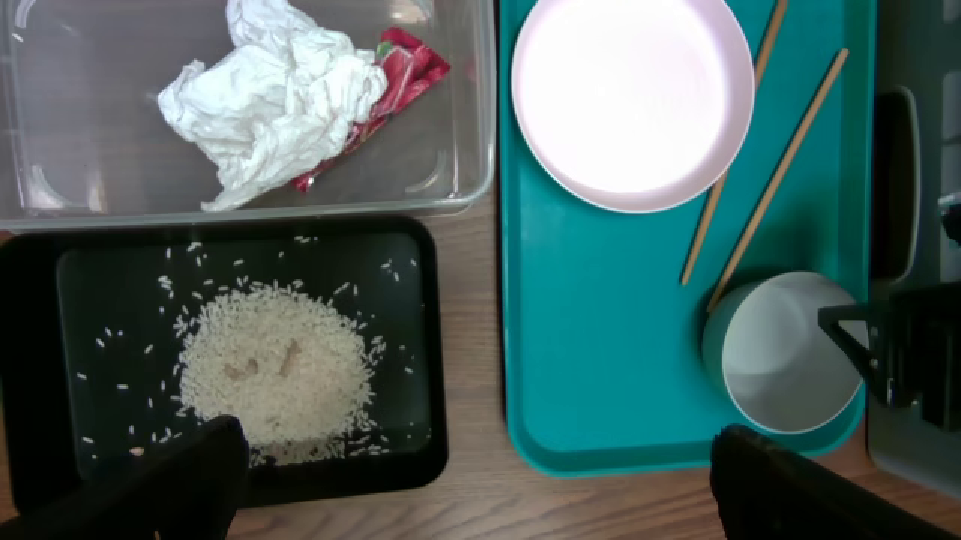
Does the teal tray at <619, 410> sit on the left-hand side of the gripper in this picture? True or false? false
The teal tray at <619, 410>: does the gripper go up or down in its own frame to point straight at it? down
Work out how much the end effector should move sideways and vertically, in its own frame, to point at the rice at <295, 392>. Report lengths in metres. 0.136 left, then 0.162 down
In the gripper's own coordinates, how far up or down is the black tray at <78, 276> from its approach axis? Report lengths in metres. 0.077 down
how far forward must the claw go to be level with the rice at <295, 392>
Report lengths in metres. 0.208
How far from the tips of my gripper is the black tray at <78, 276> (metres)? 0.364
